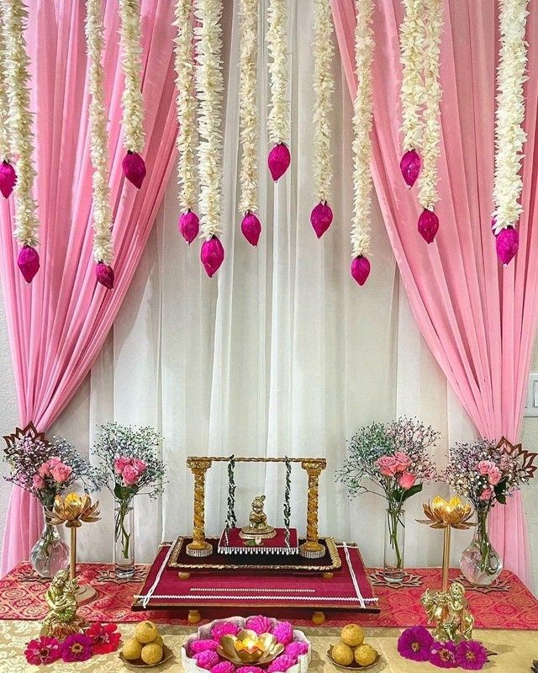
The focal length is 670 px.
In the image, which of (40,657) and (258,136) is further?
(258,136)

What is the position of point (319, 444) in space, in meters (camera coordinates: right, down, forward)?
(0.15, 0.31, 1.94)

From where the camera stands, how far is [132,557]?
1.82m

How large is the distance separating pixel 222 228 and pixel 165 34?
0.57 meters

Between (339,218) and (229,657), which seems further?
(339,218)

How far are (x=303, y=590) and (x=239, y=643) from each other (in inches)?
10.5

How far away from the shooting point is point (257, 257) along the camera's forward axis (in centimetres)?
197

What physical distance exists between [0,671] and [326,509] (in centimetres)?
95

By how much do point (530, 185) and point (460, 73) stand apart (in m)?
0.37

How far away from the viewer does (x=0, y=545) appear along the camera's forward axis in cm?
202

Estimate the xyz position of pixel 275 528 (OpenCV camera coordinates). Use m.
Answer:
(0.02, 0.54, 1.88)

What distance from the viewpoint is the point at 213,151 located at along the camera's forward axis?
177cm

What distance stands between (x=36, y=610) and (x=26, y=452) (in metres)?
0.40

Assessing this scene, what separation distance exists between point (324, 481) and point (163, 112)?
3.78ft

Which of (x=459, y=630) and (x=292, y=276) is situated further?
(x=292, y=276)

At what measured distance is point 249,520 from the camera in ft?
6.23

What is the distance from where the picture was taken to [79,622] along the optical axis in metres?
1.47

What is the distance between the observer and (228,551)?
1.72 metres

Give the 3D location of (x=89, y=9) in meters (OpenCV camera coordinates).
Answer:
(-0.48, -0.87, 1.79)

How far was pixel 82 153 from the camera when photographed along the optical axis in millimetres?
1899

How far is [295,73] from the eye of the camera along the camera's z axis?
1944 millimetres
